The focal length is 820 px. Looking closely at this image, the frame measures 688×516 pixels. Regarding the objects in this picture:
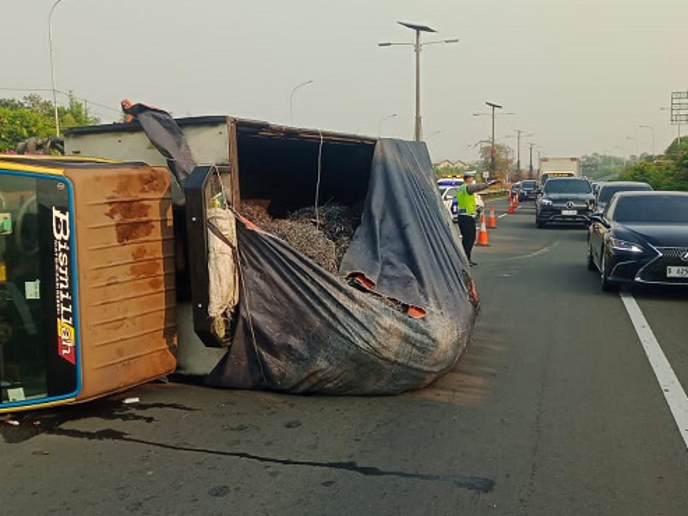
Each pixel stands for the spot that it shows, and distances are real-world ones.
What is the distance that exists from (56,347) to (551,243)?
17.2 metres

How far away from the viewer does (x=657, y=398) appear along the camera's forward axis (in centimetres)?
620

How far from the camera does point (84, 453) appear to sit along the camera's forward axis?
4.87 m

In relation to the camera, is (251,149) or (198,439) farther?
(251,149)

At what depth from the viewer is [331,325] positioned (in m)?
5.98

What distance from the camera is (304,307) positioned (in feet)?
19.8

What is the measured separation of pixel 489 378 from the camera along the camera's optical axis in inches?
266

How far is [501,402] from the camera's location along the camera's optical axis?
6055 millimetres

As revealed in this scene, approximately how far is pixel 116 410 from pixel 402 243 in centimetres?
283

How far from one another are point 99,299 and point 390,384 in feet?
7.27

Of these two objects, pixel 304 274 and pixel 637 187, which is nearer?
pixel 304 274

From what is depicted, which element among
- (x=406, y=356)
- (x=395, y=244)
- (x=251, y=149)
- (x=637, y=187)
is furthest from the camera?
(x=637, y=187)

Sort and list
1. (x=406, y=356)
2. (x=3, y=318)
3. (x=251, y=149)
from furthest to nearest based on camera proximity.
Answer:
(x=251, y=149)
(x=406, y=356)
(x=3, y=318)

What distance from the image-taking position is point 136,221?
5.63 m

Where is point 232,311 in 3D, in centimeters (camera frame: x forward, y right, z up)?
(610, -84, -40)

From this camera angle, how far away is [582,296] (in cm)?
1137

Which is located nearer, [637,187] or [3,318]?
[3,318]

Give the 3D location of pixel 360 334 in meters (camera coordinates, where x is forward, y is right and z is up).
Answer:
(5.94, 0.12, -0.55)

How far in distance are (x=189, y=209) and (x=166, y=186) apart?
20.3 inches

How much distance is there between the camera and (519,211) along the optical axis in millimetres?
41993

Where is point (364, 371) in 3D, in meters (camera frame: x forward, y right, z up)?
(6.03, 0.15, -0.84)

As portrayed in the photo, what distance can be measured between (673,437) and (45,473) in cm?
384

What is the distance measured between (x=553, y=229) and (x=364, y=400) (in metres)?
21.7
